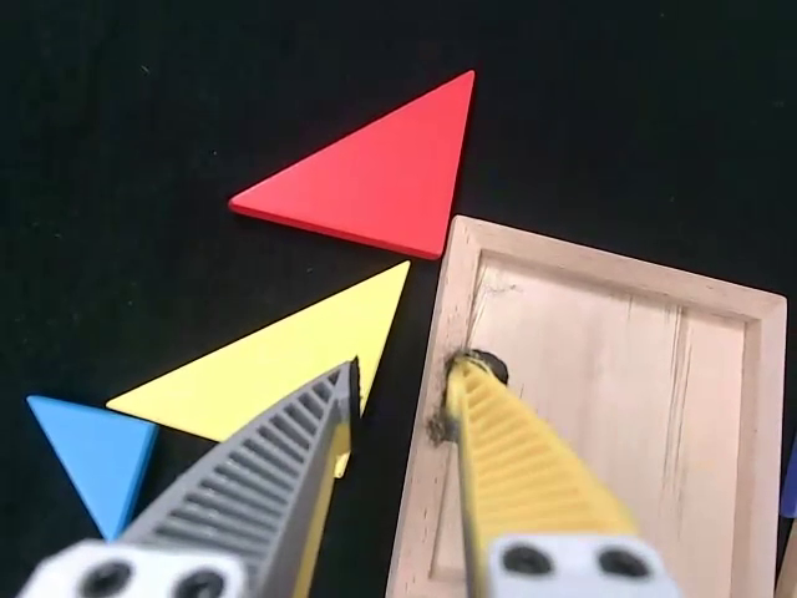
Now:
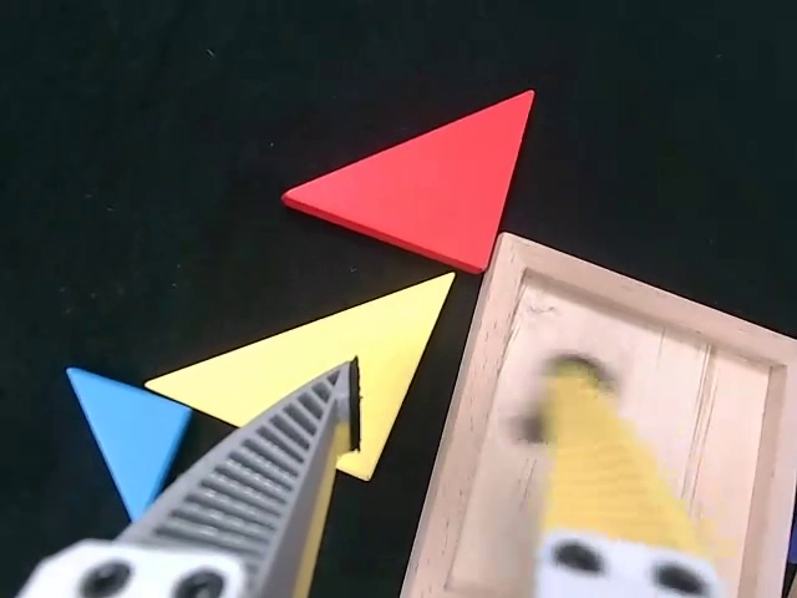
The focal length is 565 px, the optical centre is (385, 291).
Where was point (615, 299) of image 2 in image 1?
[576, 270]
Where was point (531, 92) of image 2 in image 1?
[471, 73]
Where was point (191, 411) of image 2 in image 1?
[156, 427]
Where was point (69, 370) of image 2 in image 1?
[29, 398]
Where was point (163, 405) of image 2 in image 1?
[127, 423]
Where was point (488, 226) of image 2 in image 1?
[440, 211]
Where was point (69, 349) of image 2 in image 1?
[27, 377]
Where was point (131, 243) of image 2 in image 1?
[82, 266]
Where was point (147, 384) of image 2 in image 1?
[109, 404]
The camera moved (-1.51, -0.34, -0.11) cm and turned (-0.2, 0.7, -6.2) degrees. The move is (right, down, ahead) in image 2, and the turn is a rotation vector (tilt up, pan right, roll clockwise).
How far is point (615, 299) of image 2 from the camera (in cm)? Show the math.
Same point in image 1: (576, 270)
Lens distortion: small
With the camera's turn undone = (576, 270) rotated by (0.2, -0.7, 6.2) degrees = (570, 288)
Disparity in x = 570 - 615 = -45 px
Pixels from centre = 570 - 385 = 185 px
Depth = (focal length * move right - pixels from centre * move ahead) / disparity = (565 * (-1.51) - 185 * (-0.11)) / (-45) = (-853.15 - (-20.35)) / (-45) = -832.8 / (-45) = 18.5 cm
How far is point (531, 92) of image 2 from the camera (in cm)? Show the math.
Same point in image 1: (471, 73)
Lens distortion: small
With the camera's turn undone = (471, 73) rotated by (0.2, -0.7, 6.2) degrees = (487, 81)
Disparity in x = 487 - 531 = -44 px
Pixels from centre = 487 - 385 = 102 px
Depth = (focal length * move right - pixels from centre * move ahead) / disparity = (565 * (-1.51) - 102 * (-0.11)) / (-44) = (-853.15 - (-11.22)) / (-44) = -841.93 / (-44) = 19.1 cm
